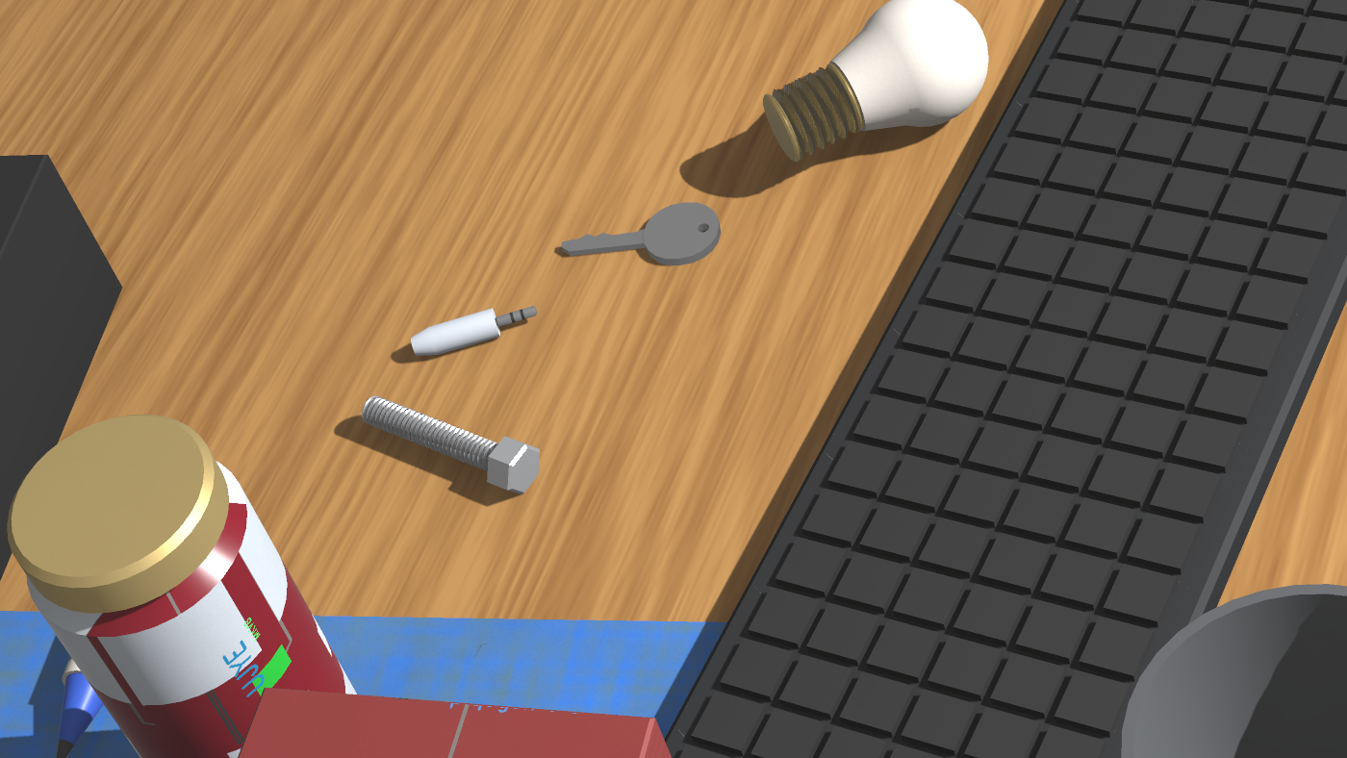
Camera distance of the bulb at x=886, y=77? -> 891mm
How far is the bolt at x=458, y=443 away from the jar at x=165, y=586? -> 196mm
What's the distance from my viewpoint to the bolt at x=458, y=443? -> 859mm
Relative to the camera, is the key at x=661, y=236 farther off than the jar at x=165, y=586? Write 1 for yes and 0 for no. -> 1
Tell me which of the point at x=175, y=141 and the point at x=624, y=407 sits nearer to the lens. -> the point at x=624, y=407
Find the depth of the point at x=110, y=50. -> 1049mm
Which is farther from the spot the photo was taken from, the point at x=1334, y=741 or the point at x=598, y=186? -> the point at x=598, y=186
